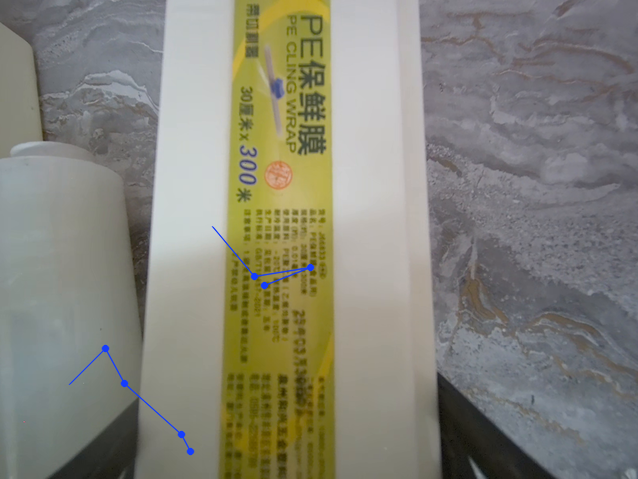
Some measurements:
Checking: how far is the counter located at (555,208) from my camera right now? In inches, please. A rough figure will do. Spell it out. six inches
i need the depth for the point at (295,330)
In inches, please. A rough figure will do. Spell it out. three inches
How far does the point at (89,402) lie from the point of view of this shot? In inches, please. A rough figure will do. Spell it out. five inches
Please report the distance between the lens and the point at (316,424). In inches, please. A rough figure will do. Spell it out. three inches
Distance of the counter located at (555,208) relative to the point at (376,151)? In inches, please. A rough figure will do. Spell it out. six inches
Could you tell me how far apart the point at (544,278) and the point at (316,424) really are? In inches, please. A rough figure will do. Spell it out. six inches
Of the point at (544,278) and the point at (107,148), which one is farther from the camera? the point at (107,148)
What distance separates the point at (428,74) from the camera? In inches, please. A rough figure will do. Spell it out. seven inches
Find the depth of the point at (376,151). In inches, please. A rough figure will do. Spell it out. three inches
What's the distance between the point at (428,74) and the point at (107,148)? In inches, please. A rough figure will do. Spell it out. nine inches
